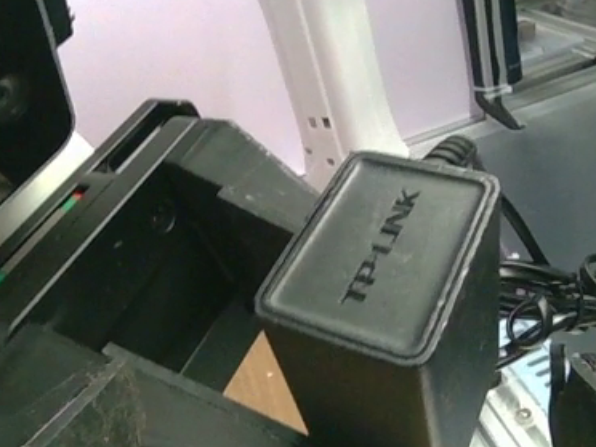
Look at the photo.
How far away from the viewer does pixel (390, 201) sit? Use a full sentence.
Seen from the camera, pixel (390, 201) lies at a depth of 3.9 in.

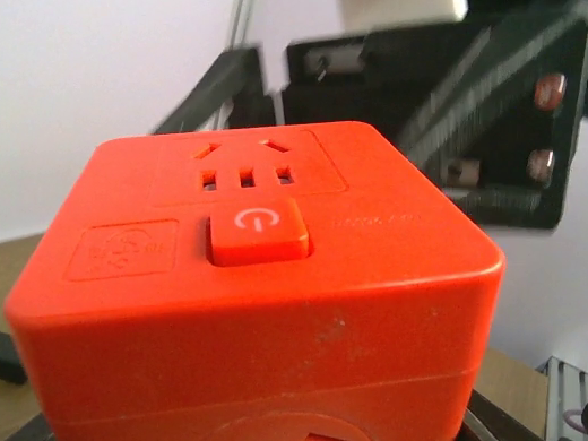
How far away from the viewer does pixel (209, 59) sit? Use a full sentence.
Seen from the camera, pixel (209, 59) lies at a depth of 33.6 in.

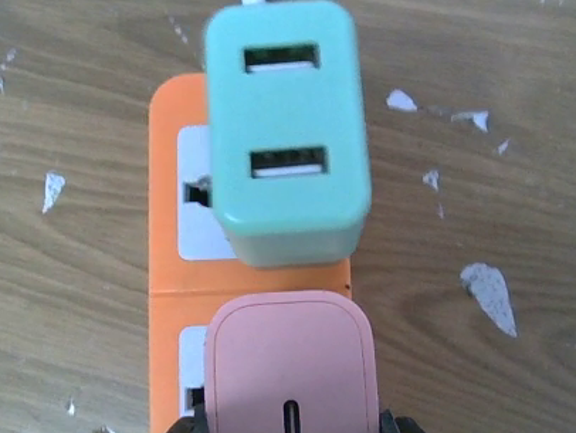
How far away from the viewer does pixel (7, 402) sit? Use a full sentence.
Seen from the camera, pixel (7, 402) lies at a depth of 6.4 in.

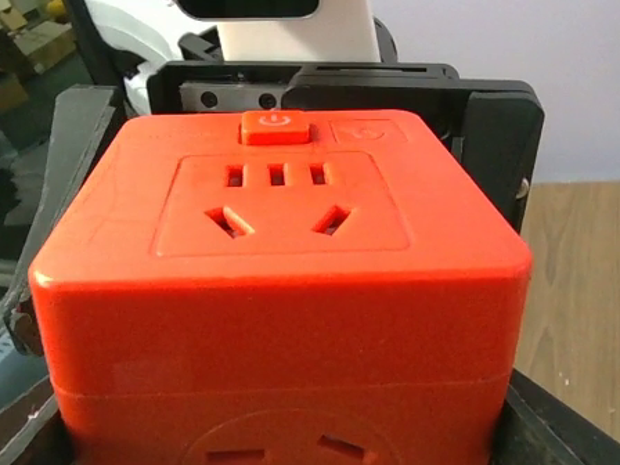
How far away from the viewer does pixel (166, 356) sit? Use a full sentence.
Seen from the camera, pixel (166, 356) lies at a depth of 2.7 in.

